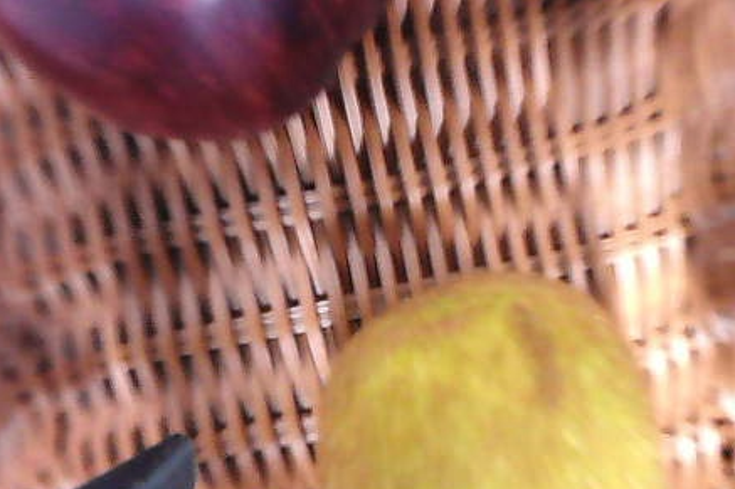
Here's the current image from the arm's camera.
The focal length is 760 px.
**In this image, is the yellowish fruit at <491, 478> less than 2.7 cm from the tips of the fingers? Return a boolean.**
true

